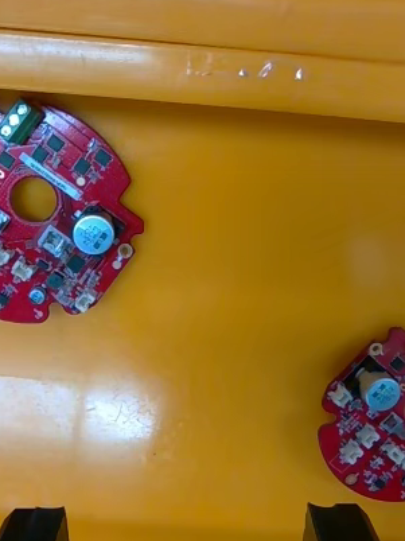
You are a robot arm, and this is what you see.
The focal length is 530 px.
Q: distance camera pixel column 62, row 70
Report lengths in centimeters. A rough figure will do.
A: 14 cm
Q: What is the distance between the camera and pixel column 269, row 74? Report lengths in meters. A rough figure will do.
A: 0.14 m
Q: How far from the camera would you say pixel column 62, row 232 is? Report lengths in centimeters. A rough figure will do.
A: 22 cm
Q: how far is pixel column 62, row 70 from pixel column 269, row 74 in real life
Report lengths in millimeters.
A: 56 mm
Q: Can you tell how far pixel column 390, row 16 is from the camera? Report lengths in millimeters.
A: 138 mm
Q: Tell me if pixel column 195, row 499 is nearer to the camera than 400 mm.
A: Yes
